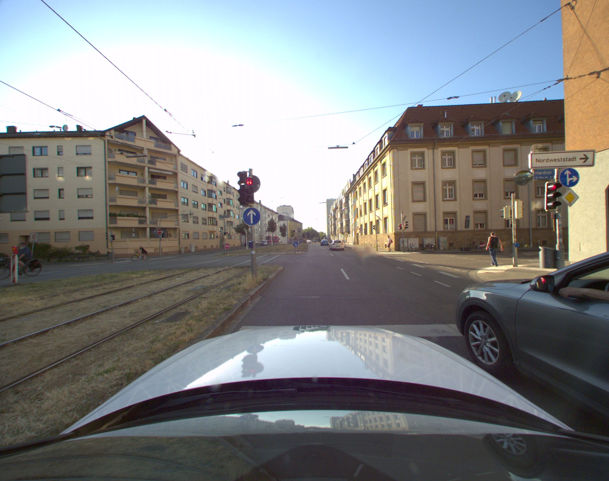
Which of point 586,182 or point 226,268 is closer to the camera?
point 586,182

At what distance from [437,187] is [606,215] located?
1851 cm

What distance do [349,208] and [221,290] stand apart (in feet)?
155

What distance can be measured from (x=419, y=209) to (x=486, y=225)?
7.55 m

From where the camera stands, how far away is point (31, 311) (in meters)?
5.20

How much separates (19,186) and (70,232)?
31.2 meters

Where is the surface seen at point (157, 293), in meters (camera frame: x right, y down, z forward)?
(-4.36, 1.55, 6.57)

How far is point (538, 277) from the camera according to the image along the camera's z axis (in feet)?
6.57

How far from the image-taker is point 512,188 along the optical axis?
81.4ft

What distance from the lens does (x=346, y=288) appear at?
695 cm

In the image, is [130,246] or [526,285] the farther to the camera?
[130,246]

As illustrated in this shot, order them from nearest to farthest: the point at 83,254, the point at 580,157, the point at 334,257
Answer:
1. the point at 580,157
2. the point at 334,257
3. the point at 83,254

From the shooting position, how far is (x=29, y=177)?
7.20m

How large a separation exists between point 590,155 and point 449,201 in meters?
19.2

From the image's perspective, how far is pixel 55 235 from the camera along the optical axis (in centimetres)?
2965

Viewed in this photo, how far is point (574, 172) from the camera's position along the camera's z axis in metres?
8.27

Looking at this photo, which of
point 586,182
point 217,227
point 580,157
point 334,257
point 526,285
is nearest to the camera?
point 526,285

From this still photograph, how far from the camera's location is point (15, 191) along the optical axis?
7.22 m

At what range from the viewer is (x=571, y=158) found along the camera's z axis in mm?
7017

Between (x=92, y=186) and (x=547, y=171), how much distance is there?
42.3 m

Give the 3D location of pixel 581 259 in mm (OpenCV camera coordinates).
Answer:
(2210, 165, 1848)

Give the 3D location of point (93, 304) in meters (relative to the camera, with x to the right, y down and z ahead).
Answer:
(-5.39, 1.61, 5.70)

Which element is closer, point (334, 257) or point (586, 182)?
point (586, 182)
